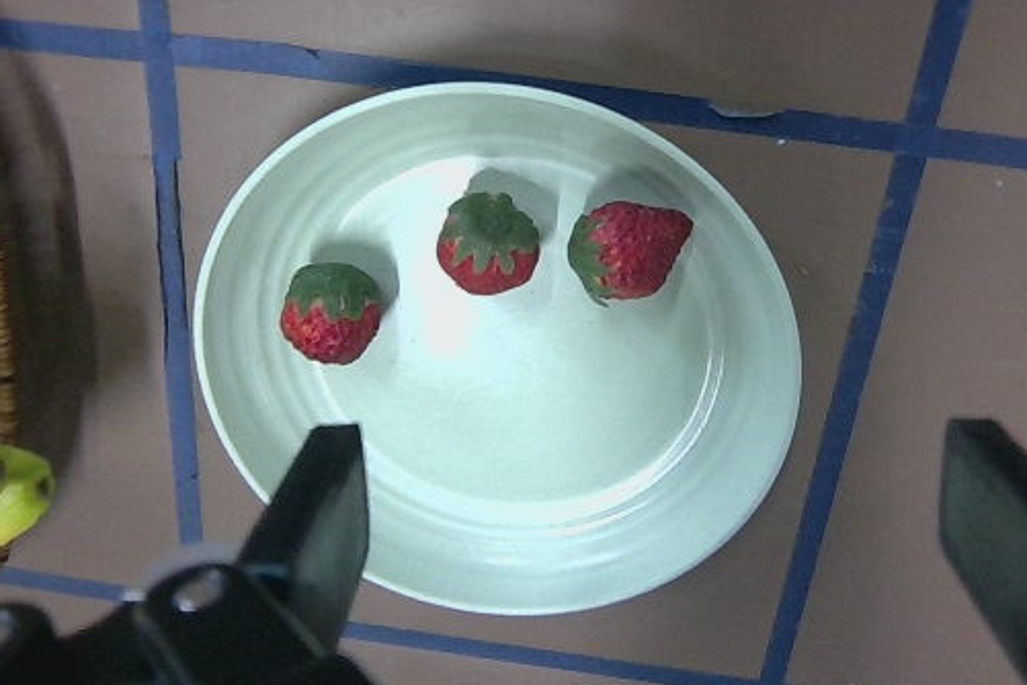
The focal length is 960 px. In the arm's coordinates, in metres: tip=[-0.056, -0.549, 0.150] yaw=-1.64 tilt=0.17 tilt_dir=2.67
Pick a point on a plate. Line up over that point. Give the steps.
Plate: at (568, 448)
Going straight down, the gripper lands at: (661, 174)
Error right in the picture ≈ -0.032 m
Error up in the picture ≈ -0.108 m
Picture right, in the arm's axes = (cos(yaw), sin(yaw)) = (cos(-1.64), sin(-1.64)) = (-0.069, -0.998)
Picture up, in the arm's axes = (-sin(yaw), cos(yaw)) = (0.998, -0.069)
Move = error right · picture right + error up · picture up = -0.032 · (-0.069, -0.998) + (-0.108) · (0.998, -0.069) = (-0.106, 0.039) m
New position = tip + move = (-0.056, -0.549) + (-0.106, 0.039) = (-0.162, -0.510) m
Distance to move = √((-0.106)² + 0.039²) = 0.113 m
Lined up to begin with (within 0.02 m)? 0.113 ≥ 0.02, so no
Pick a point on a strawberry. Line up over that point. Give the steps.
Strawberry: at (622, 251)
Going straight down, the gripper lands at: (661, 174)
Error right in the picture ≈ -0.011 m
Error up in the picture ≈ -0.020 m
Picture right, in the arm's axes = (cos(yaw), sin(yaw)) = (cos(-1.64), sin(-1.64)) = (-0.069, -0.998)
Picture up, in the arm's axes = (-sin(yaw), cos(yaw)) = (0.998, -0.069)
Move = error right · picture right + error up · picture up = -0.011 · (-0.069, -0.998) + (-0.020) · (0.998, -0.069) = (-0.019, 0.012) m
New position = tip + move = (-0.056, -0.549) + (-0.019, 0.012) = (-0.075, -0.537) m
Distance to move = √((-0.019)² + 0.012²) = 0.022 m
Lined up to begin with (within 0.02 m)? 0.022 ≥ 0.02, so no
